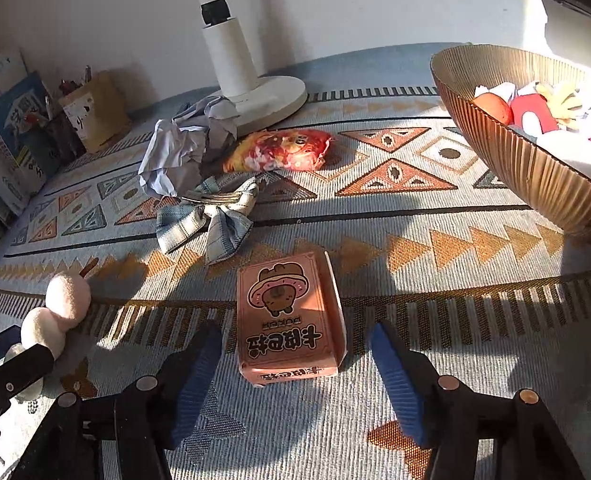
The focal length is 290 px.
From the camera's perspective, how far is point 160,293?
172 millimetres

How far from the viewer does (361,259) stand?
0.523ft

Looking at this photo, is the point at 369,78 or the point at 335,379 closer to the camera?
the point at 335,379

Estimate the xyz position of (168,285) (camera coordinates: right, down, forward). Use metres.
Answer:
(-0.082, 0.029, 0.175)

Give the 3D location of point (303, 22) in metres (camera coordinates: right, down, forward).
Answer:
(0.011, -0.299, 0.319)

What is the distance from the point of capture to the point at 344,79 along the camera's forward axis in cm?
33.6

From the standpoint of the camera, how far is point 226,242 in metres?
0.175

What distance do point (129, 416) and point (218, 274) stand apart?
0.120 metres

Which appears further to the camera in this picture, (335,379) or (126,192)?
(126,192)

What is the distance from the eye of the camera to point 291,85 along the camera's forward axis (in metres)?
0.318

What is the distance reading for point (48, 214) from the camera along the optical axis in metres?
0.307

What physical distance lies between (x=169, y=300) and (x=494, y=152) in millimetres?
205

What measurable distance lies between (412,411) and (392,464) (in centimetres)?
5.1

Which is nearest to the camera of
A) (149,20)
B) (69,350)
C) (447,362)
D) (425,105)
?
(447,362)

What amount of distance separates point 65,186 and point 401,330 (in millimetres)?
486

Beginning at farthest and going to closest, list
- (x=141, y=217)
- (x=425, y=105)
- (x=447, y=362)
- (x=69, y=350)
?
(x=425, y=105) → (x=141, y=217) → (x=69, y=350) → (x=447, y=362)

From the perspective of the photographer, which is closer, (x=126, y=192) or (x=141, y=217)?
(x=141, y=217)

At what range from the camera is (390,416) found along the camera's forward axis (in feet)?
0.337

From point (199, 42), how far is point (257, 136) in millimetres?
260

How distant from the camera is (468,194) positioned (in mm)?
174

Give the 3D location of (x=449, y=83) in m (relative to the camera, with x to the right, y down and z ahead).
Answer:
(0.123, -0.126, 0.186)

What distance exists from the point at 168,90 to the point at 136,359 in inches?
16.95

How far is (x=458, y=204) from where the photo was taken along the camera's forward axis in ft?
0.559
